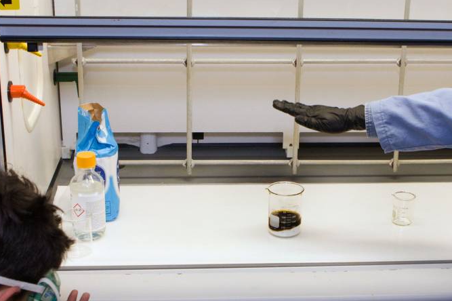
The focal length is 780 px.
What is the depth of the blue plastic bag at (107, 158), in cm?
213.9
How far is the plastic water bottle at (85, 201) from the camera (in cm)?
202.1
